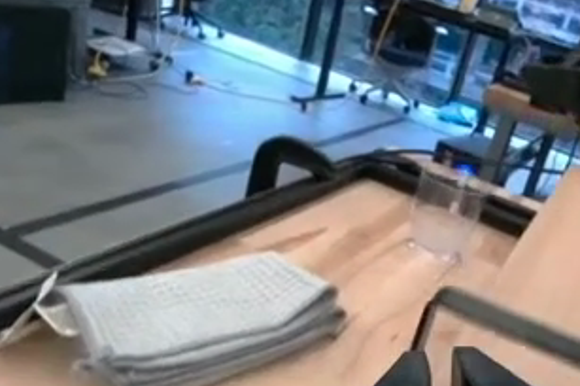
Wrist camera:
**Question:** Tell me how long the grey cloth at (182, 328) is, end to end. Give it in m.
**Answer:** 0.174 meters

